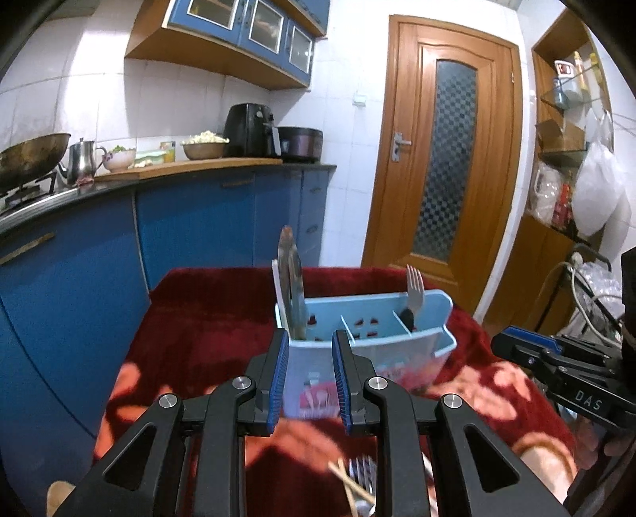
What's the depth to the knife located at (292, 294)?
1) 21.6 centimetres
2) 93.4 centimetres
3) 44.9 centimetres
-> 1
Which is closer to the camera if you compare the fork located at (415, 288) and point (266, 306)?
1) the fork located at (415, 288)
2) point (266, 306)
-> 1
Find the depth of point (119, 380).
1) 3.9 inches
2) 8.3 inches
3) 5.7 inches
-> 2
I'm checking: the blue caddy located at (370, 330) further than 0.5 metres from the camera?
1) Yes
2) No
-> 2
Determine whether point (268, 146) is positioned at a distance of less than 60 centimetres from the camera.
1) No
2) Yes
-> 1
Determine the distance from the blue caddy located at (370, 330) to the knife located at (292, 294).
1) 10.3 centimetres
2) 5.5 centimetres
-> 1
